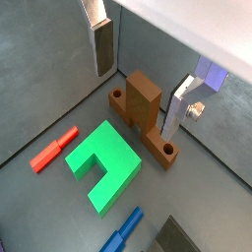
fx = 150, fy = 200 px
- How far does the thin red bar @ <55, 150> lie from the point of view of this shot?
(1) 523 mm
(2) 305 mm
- (2) 305 mm
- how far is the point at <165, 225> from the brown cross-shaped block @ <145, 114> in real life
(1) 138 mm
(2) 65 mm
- (1) 138 mm
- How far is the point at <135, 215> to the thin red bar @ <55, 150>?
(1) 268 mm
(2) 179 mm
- (2) 179 mm
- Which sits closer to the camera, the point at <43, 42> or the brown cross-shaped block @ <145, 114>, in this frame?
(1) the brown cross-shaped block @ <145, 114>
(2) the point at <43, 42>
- (1) the brown cross-shaped block @ <145, 114>
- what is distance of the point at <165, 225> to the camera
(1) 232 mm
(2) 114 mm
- (1) 232 mm
